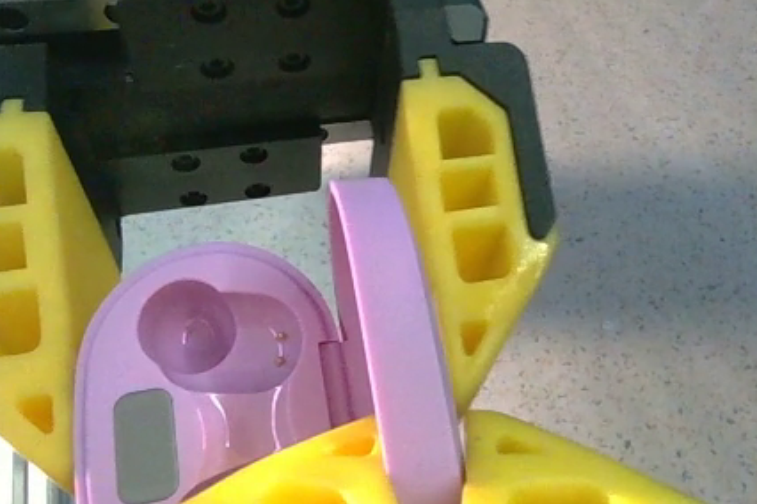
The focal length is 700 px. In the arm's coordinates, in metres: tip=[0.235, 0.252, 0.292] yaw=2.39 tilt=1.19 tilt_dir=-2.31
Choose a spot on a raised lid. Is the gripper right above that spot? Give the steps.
Raised lid: at (390, 329)
Spot straight below the gripper: (437, 449)
Gap right in the picture ≈ -0.004 m
Gap up in the picture ≈ 0.004 m
Picture right, in the arm's axes = (cos(yaw), sin(yaw)) = (cos(2.39), sin(2.39)) = (-0.731, 0.683)
Picture up, in the arm's axes = (-sin(yaw), cos(yaw)) = (-0.683, -0.731)
Move = gap right × picture right + gap up × picture up = -0.004 × (-0.731, 0.683) + 0.004 × (-0.683, -0.731) = (0.000, -0.006) m
New position = tip + move = (0.235, 0.252) + (0.000, -0.006) = (0.235, 0.246) m
Distance to move = √(0.000² + (-0.006)²) = 0.006 m
Lined up (within 0.02 m)? 0.006 < 0.02, so yes
